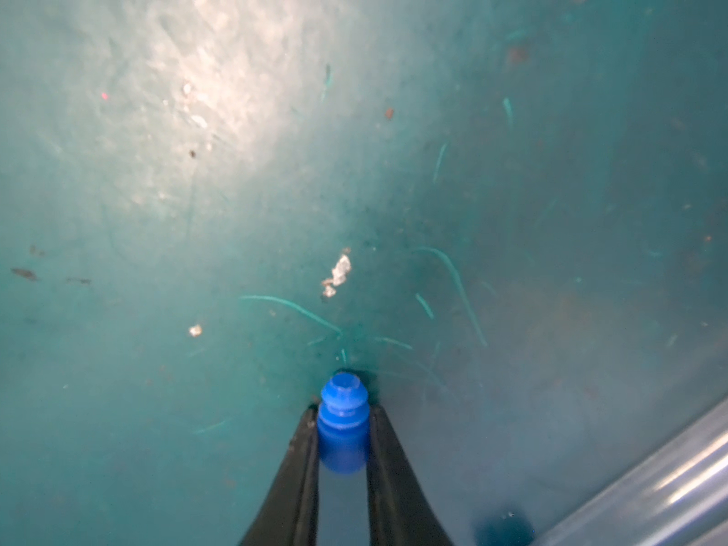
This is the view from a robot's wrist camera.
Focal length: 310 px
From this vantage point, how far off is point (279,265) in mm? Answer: 80 millimeters.
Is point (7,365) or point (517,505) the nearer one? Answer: Point (7,365).
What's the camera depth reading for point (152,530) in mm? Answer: 107 millimeters.
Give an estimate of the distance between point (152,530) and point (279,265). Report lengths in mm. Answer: 106 millimeters.
